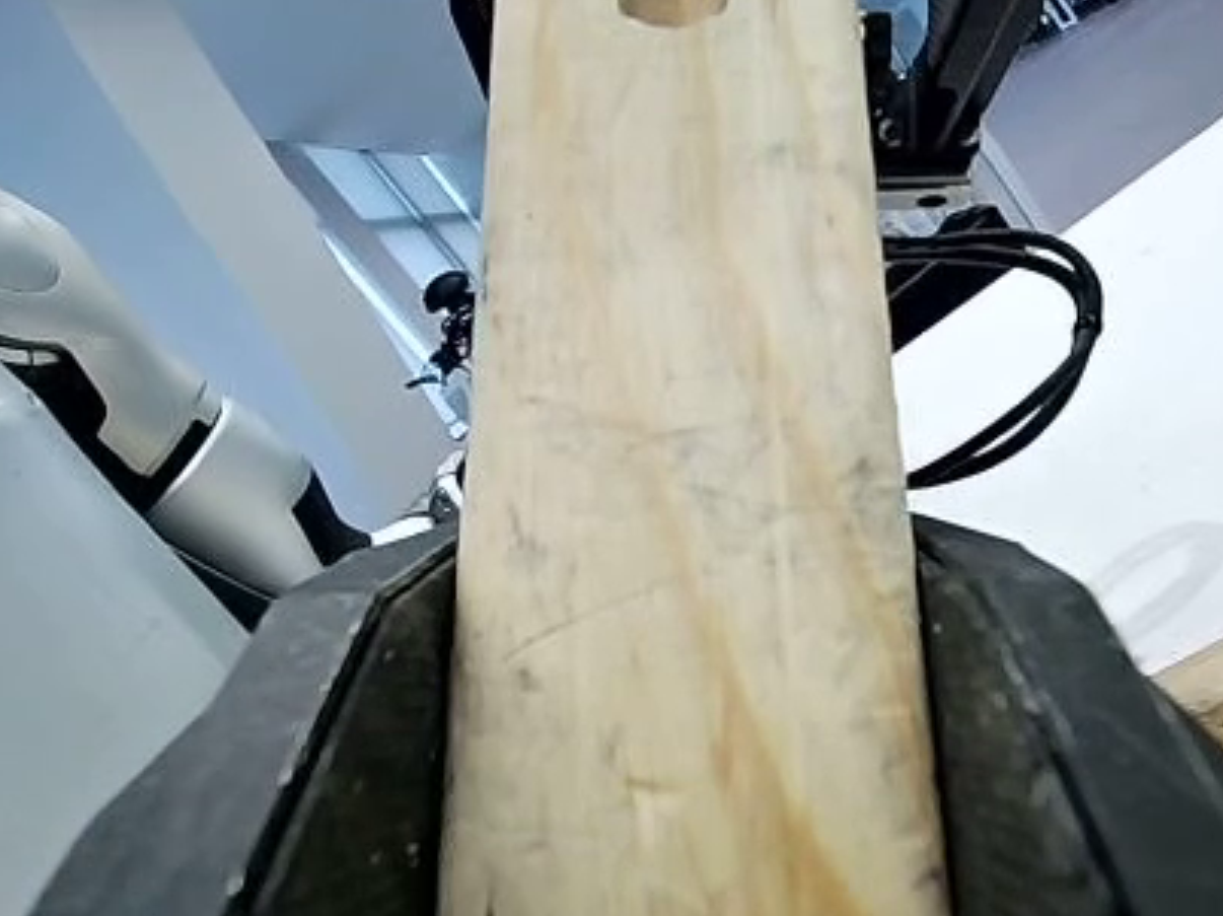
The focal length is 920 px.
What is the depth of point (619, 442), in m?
0.08
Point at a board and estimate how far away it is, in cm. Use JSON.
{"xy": [692, 884], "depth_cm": 6.9}
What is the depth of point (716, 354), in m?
0.08
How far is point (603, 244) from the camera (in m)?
0.09
